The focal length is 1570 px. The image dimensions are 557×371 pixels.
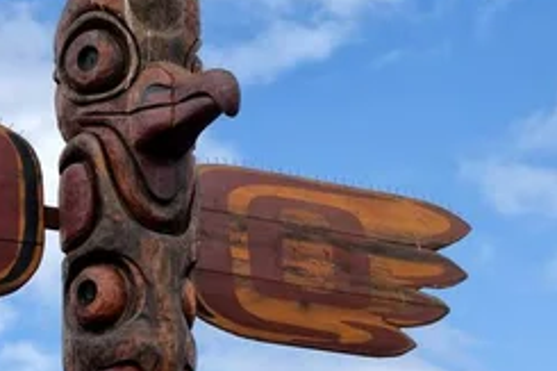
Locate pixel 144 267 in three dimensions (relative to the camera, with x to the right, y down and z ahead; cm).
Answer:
(-58, 35, 675)

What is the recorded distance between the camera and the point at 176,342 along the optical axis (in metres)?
6.65

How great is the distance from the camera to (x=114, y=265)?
22.3 feet

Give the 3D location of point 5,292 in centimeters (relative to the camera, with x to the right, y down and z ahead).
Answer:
(-127, 50, 727)

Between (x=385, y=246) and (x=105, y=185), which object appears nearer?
(x=105, y=185)

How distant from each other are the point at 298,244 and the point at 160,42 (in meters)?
1.74

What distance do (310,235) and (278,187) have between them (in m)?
0.31

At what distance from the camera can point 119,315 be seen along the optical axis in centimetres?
666

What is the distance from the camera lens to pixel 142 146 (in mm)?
6878

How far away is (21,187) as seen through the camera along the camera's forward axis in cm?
741

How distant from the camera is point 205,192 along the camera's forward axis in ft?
27.0

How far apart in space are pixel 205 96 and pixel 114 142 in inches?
19.0

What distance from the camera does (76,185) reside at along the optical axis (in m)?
6.92

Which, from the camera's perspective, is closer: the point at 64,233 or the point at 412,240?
the point at 64,233

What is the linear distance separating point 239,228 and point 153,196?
1468 mm

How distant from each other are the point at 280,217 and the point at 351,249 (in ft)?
1.58

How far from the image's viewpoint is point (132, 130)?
6.88 m

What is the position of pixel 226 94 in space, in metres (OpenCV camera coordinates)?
(-0.22, -0.39, 6.68)

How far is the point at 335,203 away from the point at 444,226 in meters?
0.72

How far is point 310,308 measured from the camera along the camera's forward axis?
8.40m

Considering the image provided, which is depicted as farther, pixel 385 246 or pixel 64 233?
pixel 385 246
